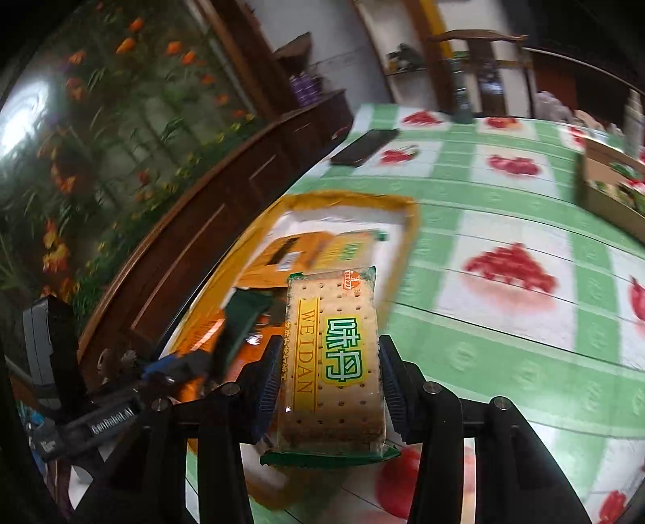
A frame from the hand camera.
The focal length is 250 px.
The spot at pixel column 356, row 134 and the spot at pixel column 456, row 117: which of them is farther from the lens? The spot at pixel column 356, row 134, by depth.
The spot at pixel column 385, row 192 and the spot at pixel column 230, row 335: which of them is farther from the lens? The spot at pixel column 385, row 192, by depth.
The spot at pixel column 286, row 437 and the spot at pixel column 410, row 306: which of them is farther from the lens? The spot at pixel column 410, row 306, by depth.
